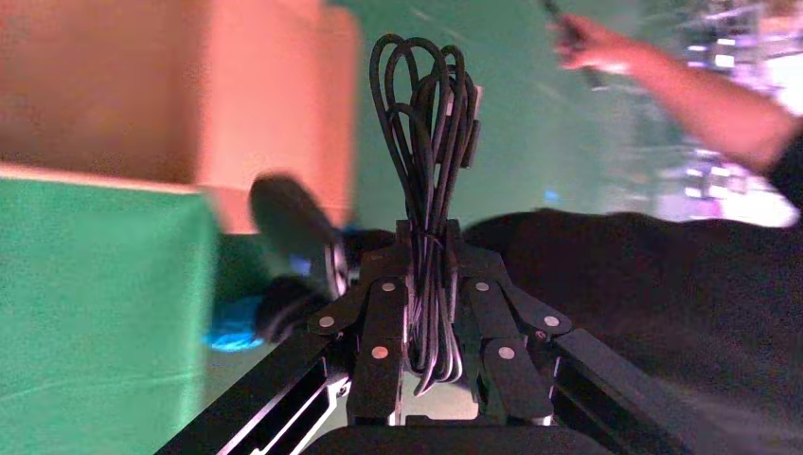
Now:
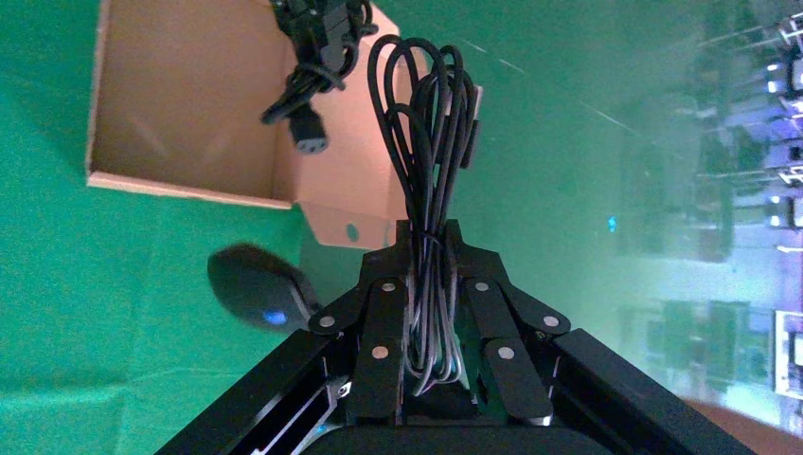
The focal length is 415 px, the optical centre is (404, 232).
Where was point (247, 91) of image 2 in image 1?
[149, 40]
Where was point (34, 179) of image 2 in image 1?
out of view
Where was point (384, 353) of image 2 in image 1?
on the gripper
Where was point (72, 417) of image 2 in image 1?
out of view
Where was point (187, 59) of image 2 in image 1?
out of view
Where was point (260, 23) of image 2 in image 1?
out of view
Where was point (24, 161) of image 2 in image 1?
out of view
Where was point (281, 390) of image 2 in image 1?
on the gripper
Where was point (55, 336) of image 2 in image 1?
out of view
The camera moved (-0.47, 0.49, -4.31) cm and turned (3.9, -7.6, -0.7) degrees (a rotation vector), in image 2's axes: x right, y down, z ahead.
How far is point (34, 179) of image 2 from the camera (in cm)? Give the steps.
Match in image 1: out of view, so can't triangulate
Estimated depth ≈ 34.6 cm
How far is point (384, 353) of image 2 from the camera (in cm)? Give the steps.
Match in image 1: it moves with the camera, so can't triangulate
Estimated depth ≈ 8.8 cm
